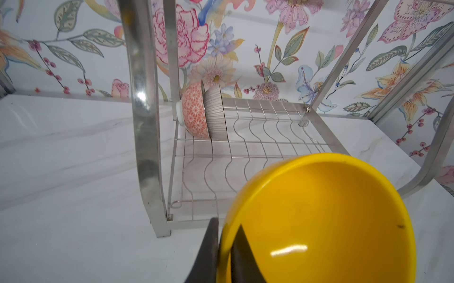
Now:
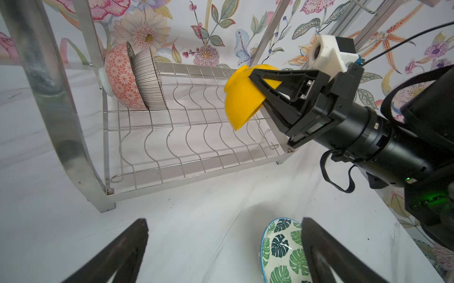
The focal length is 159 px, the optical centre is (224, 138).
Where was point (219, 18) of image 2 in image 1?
[282, 57]
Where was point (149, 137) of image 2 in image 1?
[208, 166]
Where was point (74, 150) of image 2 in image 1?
[151, 170]
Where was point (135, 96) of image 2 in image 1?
[202, 125]
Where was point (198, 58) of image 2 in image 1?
[258, 94]
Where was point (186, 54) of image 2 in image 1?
[247, 91]
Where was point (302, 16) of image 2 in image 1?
[380, 46]
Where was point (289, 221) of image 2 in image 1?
out of view
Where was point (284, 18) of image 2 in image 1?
[357, 49]
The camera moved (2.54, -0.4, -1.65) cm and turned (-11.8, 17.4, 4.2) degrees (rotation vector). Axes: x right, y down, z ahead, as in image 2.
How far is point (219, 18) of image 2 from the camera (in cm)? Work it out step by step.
Same point in image 1: (282, 57)
Lens distortion: small, but non-square pixels can throw off triangulation
Depth by eye: about 45.4 cm
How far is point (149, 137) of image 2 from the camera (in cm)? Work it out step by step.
Same point in image 1: (208, 166)
Lens distortion: small
With the camera's turn undone = (208, 166) rotated by (11.8, -17.4, -4.2) degrees = (158, 137)
Disparity in x = 158 - 149 = 9 px, too small to triangulate
Depth by eye: about 33.6 cm
